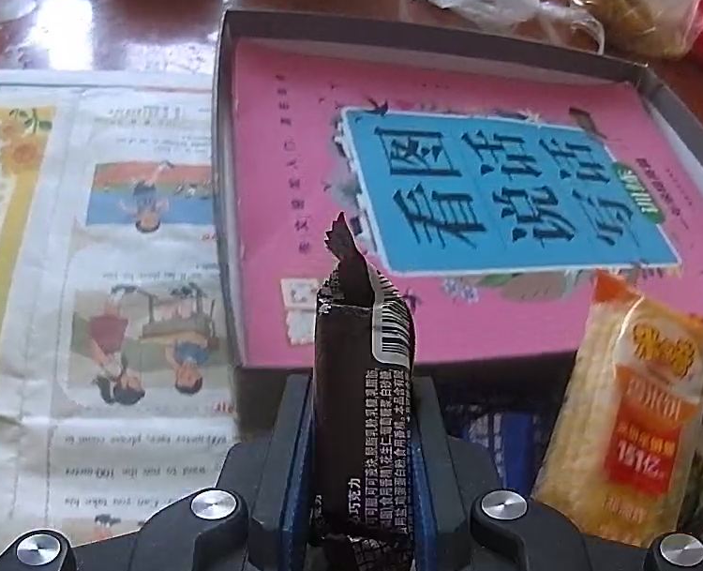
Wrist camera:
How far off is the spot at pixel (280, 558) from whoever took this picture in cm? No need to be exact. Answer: 8
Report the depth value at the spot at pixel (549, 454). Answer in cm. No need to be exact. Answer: 16
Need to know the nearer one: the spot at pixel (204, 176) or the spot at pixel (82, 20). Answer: spot at pixel (204, 176)
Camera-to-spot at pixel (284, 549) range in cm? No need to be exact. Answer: 8
